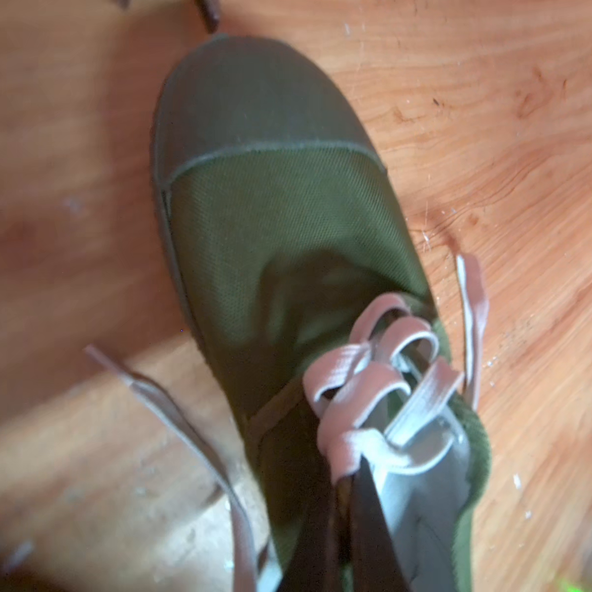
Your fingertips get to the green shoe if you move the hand 1.3 in to the left, 2.7 in up and 2.1 in forward.
